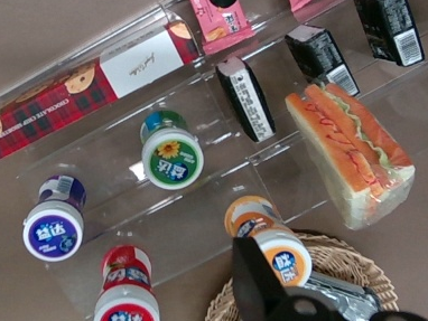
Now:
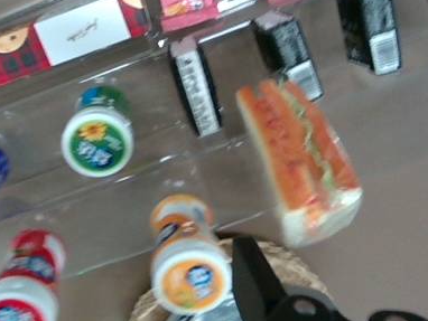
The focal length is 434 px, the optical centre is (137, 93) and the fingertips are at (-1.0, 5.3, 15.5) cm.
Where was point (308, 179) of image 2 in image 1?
[367, 163]
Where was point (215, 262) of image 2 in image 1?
[295, 247]
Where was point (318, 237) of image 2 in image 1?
[381, 213]
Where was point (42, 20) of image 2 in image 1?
[105, 60]
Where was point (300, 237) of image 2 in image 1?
[364, 217]
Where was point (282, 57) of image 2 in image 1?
[320, 64]
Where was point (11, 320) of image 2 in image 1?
out of view
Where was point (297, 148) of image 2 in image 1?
[351, 138]
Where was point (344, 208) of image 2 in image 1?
[401, 184]
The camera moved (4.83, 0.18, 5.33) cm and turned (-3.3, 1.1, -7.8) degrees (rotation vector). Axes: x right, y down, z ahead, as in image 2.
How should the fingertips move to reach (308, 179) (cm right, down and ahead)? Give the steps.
Match in image 1: (367, 163)
Lens distortion: small
Corrected for the turn = (367, 163) rotated by (3.3, -1.1, 7.8) degrees = (345, 166)
Shift in x = 345 - 308 = 37 px
Pixels from centre = 345 - 137 = 208 px
Depth = (focal length · move right - pixels from centre · move ahead) / shift = (434 · 4.83 - 208 · 5.33) / 37 = (2096.22 - 1108.64) / 37 = 987.58 / 37 = 26.7 cm
Right of the camera ≈ 10.7 cm
Down from the camera ≈ 5.4 cm
From the fingertips = (right, down, depth) - fingertips = (10.7, 5.4, 26.7) - (-1.0, 5.3, 15.5) = (11.7, 0.1, 11.2) cm
Would closing now pinch that exact spot? no
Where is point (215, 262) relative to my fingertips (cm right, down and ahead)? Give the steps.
Match in image 1: (295, 247)
Lens distortion: small
Corrected for the turn = (295, 247) rotated by (3.3, -1.1, 7.8) degrees = (263, 237)
Shift in x = 263 - 215 = 48 px
Pixels from centre = 263 - 137 = 126 px
Depth = (focal length · move right - pixels from centre · move ahead) / shift = (434 · 4.83 - 126 · 5.33) / 48 = (2096.22 - 671.58) / 48 = 1424.64 / 48 = 29.7 cm
Right of the camera = (x - centre x) · depth / focal length = (215 - 137) · 29.7 / 434 = 5.3 cm
Down from the camera = (y - centre y) · depth / focal length = (262 - 93) · 29.7 / 434 = 11.6 cm
From the fingertips = (right, down, depth) - fingertips = (5.3, 11.6, 29.7) - (-1.0, 5.3, 15.5) = (6.3, 6.3, 14.2) cm
Would closing now pinch that exact spot? no
